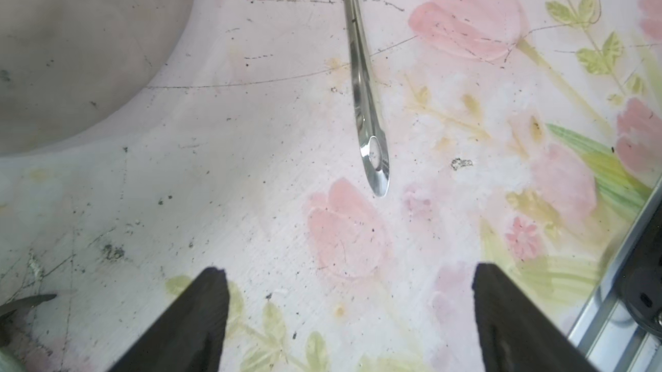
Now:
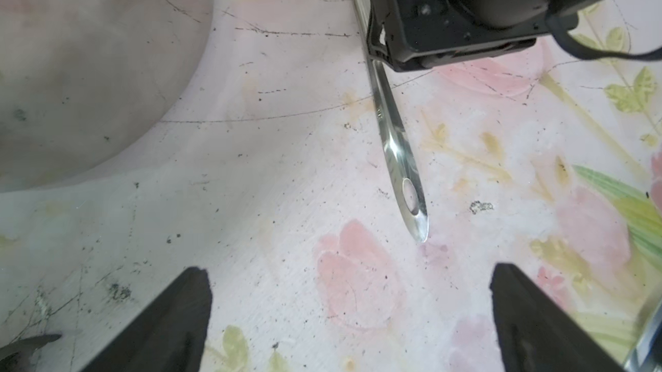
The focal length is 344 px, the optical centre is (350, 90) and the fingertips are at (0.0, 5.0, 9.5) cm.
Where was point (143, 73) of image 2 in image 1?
[129, 38]
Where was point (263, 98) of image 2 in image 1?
[250, 63]
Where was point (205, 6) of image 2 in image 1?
out of view
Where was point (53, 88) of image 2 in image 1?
[38, 48]
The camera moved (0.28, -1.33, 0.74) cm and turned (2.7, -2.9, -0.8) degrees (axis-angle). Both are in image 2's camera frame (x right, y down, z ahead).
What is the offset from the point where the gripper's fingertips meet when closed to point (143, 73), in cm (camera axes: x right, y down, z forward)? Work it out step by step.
In image 1: (129, 38)
Lens distortion: small, but non-square pixels can throw off triangulation
Estimated depth ≈ 20.3 cm
Right of the camera = (x - centre x) · depth / focal length = (143 - 350) · 20.3 / 344 = -12.2 cm
Down from the camera = (y - centre y) · depth / focal length = (73 - 90) · 20.3 / 344 = -1.0 cm
Offset = (right, down, depth) - fingertips = (-12.2, -1.0, 20.3) - (0.0, 5.0, 9.5) = (-12.2, -6.0, 10.8) cm
Between the fingers? no
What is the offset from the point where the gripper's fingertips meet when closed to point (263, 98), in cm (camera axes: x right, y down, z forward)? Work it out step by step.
In image 1: (250, 63)
Lens distortion: small, but non-square pixels can throw off triangulation
Estimated depth ≈ 26.5 cm
Right of the camera = (x - centre x) · depth / focal length = (263 - 350) · 26.5 / 344 = -6.7 cm
Down from the camera = (y - centre y) · depth / focal length = (98 - 90) · 26.5 / 344 = 0.6 cm
Offset = (right, down, depth) - fingertips = (-6.7, 0.6, 26.5) - (0.0, 5.0, 9.5) = (-6.7, -4.4, 17.0) cm
Between the fingers? no
